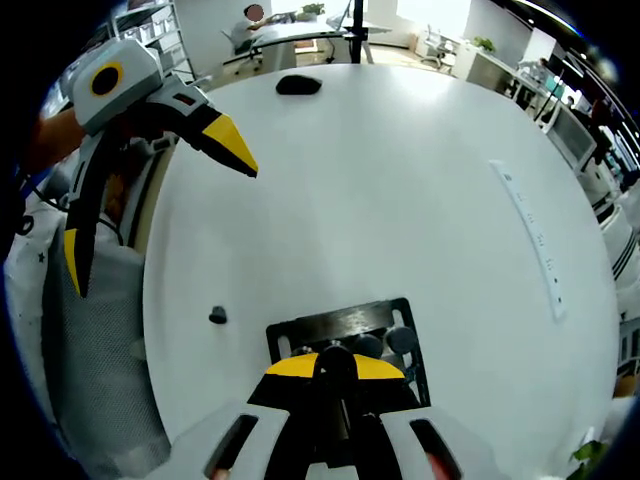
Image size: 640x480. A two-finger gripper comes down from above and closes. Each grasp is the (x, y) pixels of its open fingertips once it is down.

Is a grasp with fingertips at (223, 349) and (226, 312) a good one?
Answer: No

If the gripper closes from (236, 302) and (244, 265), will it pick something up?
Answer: No

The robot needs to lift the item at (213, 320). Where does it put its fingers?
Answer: [[218, 334], [223, 297]]

